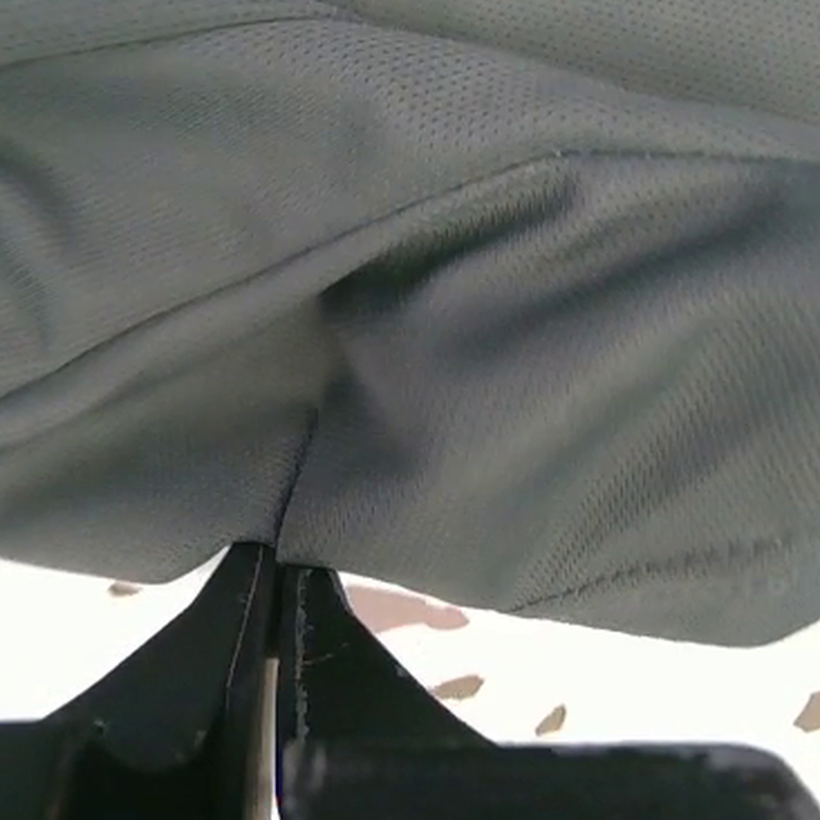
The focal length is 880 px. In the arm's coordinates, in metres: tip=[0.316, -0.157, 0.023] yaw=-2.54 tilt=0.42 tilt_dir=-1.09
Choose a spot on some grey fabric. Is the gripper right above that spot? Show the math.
Grey fabric: pixel (57, 254)
Spot straight below the gripper: (283, 526)
Error right in the picture ≈ -0.034 m
Error up in the picture ≈ 0.049 m
Picture right, in the arm's axes = (cos(yaw), sin(yaw)) = (cos(-2.54), sin(-2.54)) = (-0.824, -0.566)
Picture up, in the arm's axes = (-sin(yaw), cos(yaw)) = (0.566, -0.824)
Move = error right × picture right + error up × picture up = -0.034 × (-0.824, -0.566) + 0.049 × (0.566, -0.824) = (0.056, -0.021) m
Goal = tip + move = (0.316, -0.157) + (0.056, -0.021) = (0.372, -0.178) m
Length of the move = √(0.056² + (-0.021)²) = 0.060 m
Lined up (within 0.02 m)? 0.060 ≥ 0.02, so no
